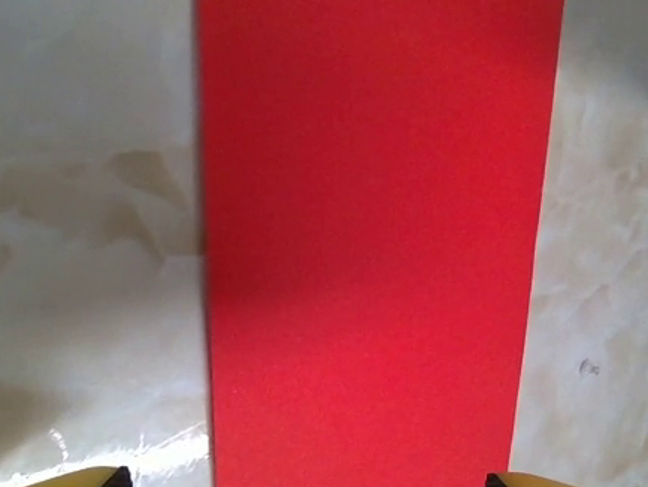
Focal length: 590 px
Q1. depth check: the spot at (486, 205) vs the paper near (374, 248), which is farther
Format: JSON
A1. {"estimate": "spot at (486, 205)"}

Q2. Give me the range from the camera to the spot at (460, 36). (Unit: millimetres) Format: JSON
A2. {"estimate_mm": 151}

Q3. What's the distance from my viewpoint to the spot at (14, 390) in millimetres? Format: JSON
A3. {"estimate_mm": 99}

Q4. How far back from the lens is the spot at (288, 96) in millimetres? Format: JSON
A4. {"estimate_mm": 124}

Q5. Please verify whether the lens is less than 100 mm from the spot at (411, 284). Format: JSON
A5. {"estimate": false}

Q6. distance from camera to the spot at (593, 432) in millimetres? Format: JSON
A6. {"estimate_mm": 225}

